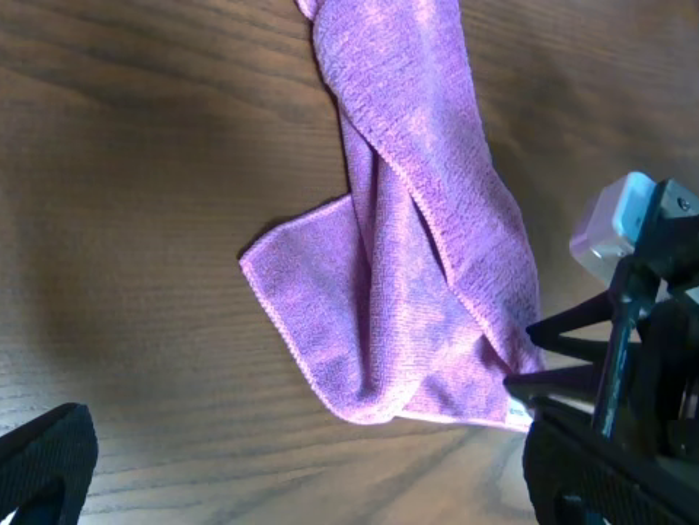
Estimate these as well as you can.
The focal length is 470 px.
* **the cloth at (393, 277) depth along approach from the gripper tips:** 0.135 m
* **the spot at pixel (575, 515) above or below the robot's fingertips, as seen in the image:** Below
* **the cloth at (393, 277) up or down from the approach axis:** Down
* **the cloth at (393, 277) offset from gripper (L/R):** Right 0.044 m
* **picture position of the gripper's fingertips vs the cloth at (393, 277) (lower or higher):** Lower
